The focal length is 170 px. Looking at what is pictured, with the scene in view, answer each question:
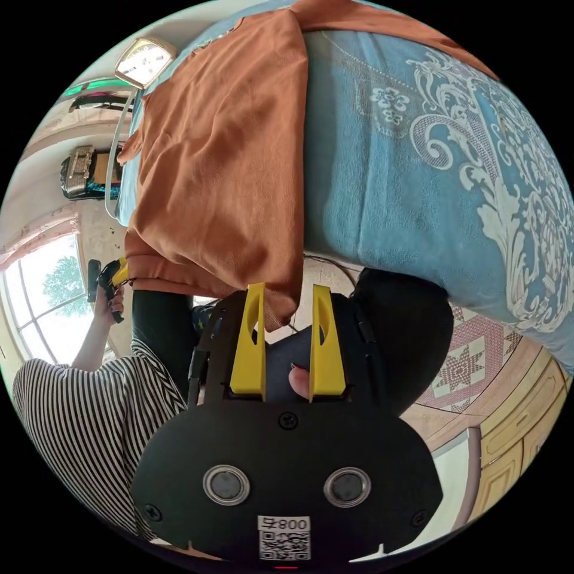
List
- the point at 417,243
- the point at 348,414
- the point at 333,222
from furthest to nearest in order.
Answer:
the point at 333,222, the point at 417,243, the point at 348,414

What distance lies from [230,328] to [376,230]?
13.1 cm

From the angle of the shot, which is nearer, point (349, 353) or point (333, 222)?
point (349, 353)

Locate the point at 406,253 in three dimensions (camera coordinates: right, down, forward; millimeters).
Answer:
(97, -31, 117)

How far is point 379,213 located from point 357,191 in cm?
2.7

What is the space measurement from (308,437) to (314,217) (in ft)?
0.52

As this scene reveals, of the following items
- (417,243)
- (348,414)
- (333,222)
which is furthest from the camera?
(333,222)

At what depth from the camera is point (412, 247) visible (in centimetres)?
11.2

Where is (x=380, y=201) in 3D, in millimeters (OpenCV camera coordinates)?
(74, -72, 113)

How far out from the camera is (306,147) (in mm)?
125

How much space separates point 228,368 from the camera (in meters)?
0.07

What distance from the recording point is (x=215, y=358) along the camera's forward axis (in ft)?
0.23

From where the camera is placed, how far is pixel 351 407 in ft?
0.15

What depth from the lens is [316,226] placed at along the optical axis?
0.495ft

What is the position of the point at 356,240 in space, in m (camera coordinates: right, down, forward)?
(0.059, -0.045, 0.137)

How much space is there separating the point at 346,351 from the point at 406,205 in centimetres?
12.0

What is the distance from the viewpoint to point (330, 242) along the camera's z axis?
152 mm

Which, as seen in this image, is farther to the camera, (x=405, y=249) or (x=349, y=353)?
(x=405, y=249)

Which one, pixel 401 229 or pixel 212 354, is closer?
pixel 212 354

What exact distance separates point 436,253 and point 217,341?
16.6 centimetres

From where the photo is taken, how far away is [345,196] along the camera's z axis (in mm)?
126

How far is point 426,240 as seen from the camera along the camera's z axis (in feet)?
0.34

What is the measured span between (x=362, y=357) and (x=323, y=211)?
0.412ft
